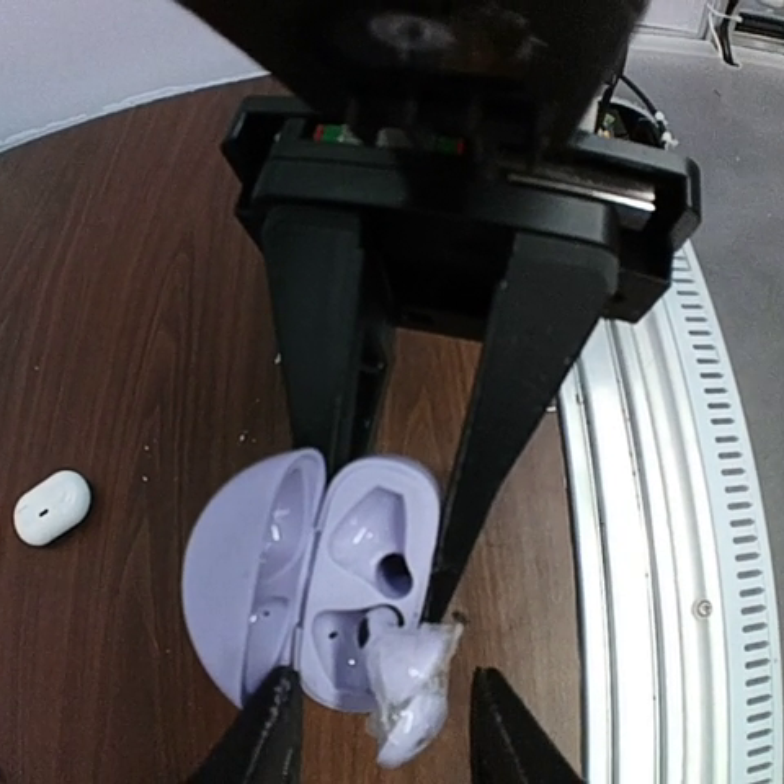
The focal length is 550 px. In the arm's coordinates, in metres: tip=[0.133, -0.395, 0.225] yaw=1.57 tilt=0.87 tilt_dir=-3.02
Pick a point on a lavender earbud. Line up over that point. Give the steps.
Lavender earbud: at (414, 694)
Spot straight below the gripper: (386, 693)
Offset right in the image ~ 0.007 m
Offset up in the image ~ 0.001 m
Image right, in the arm's axes = (cos(yaw), sin(yaw)) = (cos(1.57), sin(1.57)) = (0.001, 1.000)
Image up, in the arm's axes = (-sin(yaw), cos(yaw)) = (-1.000, 0.001)
Move = offset right * image right + offset up * image up = 0.007 * (0.001, 1.000) + 0.001 * (-1.000, 0.001) = (-0.001, 0.007) m
Target = tip + move = (0.133, -0.395) + (-0.001, 0.007) = (0.132, -0.388) m
Length of the move = sqrt((-0.001)**2 + 0.007**2) = 0.007 m
Lined up before the move (within 0.02 m)? 0.007 < 0.02, so yes
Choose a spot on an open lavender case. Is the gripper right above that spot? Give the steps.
Open lavender case: at (244, 564)
Spot straight below the gripper: (386, 693)
Offset right in the image ~ -0.019 m
Offset up in the image ~ 0.021 m
Image right, in the arm's axes = (cos(yaw), sin(yaw)) = (cos(1.57), sin(1.57)) = (0.001, 1.000)
Image up, in the arm's axes = (-sin(yaw), cos(yaw)) = (-1.000, 0.001)
Move = offset right * image right + offset up * image up = -0.019 * (0.001, 1.000) + 0.021 * (-1.000, 0.001) = (-0.021, -0.019) m
Target = tip + move = (0.133, -0.395) + (-0.021, -0.019) = (0.112, -0.414) m
Length of the move = sqrt((-0.021)**2 + (-0.019)**2) = 0.028 m
Lined up (within 0.02 m)? 0.028 >= 0.02, so no
